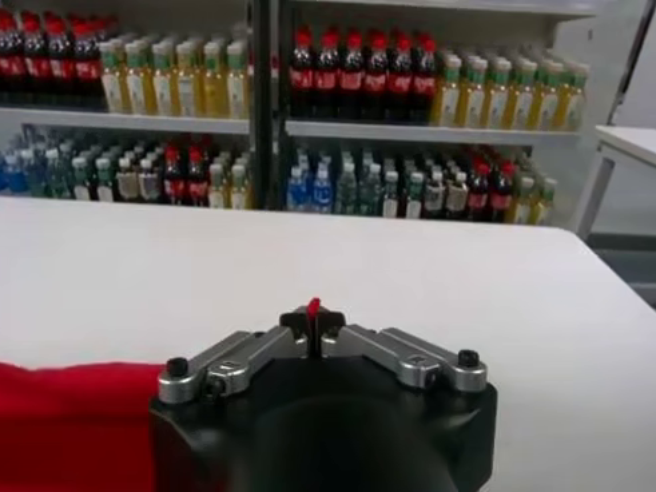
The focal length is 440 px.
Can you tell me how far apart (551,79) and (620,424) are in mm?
1179

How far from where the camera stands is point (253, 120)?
120.6 centimetres

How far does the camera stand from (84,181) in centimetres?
134.9

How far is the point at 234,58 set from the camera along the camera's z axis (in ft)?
4.02

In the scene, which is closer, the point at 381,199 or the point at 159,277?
the point at 159,277

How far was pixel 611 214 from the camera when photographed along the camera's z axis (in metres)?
2.04

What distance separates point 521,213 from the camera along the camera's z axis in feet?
4.54

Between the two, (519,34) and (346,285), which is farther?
(519,34)

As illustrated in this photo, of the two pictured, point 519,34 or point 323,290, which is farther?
point 519,34

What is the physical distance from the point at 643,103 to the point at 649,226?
0.62 metres

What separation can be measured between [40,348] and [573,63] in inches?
56.41

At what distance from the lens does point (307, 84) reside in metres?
1.25

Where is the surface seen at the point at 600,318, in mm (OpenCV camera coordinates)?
(253, 68, 405)

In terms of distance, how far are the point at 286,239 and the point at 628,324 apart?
0.35m

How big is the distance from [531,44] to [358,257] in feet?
4.52

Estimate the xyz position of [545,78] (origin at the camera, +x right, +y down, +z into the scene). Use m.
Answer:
(0.616, -0.474, 1.239)

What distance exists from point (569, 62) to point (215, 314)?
1329 mm

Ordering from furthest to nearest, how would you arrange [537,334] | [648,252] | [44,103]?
1. [648,252]
2. [44,103]
3. [537,334]

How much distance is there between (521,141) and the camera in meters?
1.28

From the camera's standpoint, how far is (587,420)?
11.95 inches

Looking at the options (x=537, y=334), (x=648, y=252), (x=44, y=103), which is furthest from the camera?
(x=648, y=252)

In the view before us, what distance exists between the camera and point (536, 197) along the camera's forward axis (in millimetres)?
1367

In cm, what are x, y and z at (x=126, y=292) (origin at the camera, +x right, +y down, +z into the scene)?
(-19.1, 4.3, 40.9)
